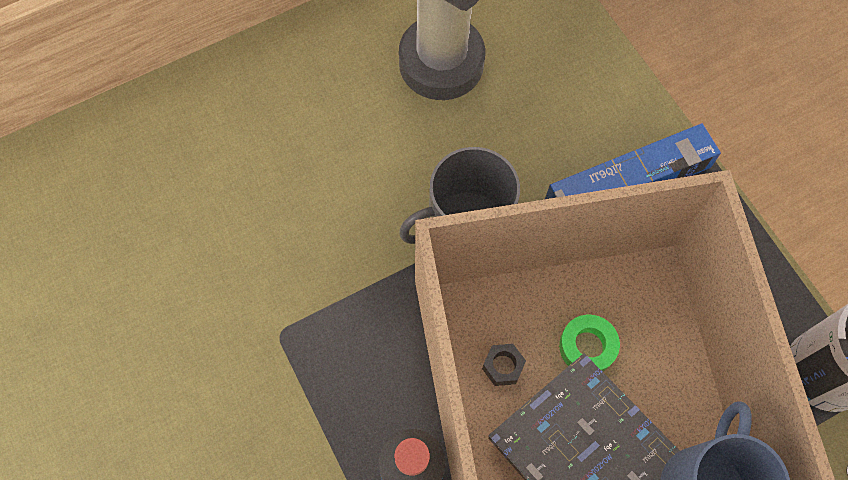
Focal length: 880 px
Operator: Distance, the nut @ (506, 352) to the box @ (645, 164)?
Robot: 0.263m
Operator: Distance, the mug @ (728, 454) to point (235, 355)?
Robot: 0.501m
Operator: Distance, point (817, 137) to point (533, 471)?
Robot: 1.567m
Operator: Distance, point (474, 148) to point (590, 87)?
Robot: 0.233m
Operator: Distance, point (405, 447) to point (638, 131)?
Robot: 0.493m
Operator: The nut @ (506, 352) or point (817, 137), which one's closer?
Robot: the nut @ (506, 352)
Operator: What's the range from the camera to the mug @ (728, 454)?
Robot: 0.820m
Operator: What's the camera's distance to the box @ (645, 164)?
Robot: 0.979m
